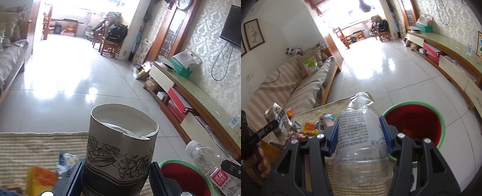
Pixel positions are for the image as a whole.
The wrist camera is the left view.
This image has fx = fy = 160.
The bottle at (218, 173) lies at roughly 196 millimetres from the camera.
The bin at (188, 180) is farther from the camera than the striped table at (11, 145) by 180 millimetres.
The straight-line distance between the striped table at (11, 145) and the yellow packet at (40, 180) is 155 millimetres.
In this photo, of the yellow packet at (40, 180) and the paper cup at (120, 160), the more distant one is the yellow packet.
The distance from the camera to the point at (26, 193) is 189 millimetres.
